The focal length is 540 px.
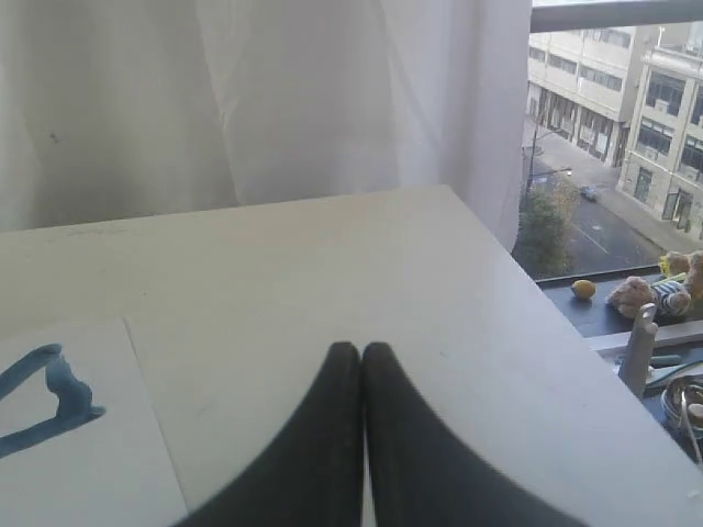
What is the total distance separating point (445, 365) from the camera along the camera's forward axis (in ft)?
1.404

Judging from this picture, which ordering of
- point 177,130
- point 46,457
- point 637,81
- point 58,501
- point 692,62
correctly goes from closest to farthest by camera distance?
point 58,501
point 46,457
point 177,130
point 692,62
point 637,81

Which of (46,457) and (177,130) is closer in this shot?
(46,457)

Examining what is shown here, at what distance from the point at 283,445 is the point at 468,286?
46.7 cm

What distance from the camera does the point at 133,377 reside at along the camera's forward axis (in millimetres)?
433

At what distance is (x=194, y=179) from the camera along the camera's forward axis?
30.34 inches

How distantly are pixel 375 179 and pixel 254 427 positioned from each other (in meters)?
0.494

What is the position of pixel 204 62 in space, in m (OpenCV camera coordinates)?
(-0.187, -0.230, 0.703)

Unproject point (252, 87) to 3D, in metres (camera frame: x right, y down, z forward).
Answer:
(-0.131, -0.204, 0.725)

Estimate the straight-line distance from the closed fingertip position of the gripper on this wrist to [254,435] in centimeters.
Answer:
28.1

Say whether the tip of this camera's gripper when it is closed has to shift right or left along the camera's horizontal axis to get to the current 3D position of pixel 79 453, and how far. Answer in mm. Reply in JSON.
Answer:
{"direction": "left", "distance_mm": 183}

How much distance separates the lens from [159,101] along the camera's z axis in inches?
28.24

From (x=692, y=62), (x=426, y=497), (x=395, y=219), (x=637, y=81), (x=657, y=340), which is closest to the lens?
(x=426, y=497)

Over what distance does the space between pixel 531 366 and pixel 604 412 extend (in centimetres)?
6.1

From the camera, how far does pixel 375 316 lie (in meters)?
0.490

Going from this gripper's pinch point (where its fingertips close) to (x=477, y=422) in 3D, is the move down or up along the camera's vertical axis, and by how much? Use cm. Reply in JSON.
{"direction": "down", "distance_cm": 9.2}

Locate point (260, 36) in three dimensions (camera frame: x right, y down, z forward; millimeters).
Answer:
(-114, -261, 698)

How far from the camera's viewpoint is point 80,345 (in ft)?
1.557

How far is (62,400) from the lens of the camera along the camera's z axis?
0.414 metres

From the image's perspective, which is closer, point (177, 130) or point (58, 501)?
point (58, 501)

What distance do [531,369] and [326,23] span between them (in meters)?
0.502

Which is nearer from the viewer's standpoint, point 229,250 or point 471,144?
point 229,250

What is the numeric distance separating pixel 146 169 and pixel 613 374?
0.624 metres

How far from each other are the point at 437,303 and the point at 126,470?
287 mm

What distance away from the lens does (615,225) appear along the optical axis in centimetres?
232.6

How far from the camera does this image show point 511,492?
6.5 centimetres

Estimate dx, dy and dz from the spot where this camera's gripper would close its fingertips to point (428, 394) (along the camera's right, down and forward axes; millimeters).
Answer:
(57, 80, 280)
